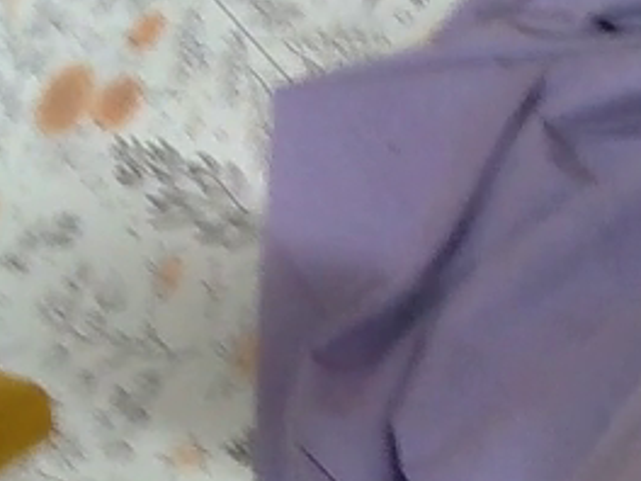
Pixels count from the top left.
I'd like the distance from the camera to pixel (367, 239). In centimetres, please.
Looks like 29.2 centimetres.
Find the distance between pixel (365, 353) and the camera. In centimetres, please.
I'd say 26.9 centimetres.
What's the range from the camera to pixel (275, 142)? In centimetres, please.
About 32.0 centimetres from the camera.
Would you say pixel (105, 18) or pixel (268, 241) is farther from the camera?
That would be pixel (105, 18).
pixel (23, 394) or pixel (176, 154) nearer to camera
Looks like pixel (23, 394).
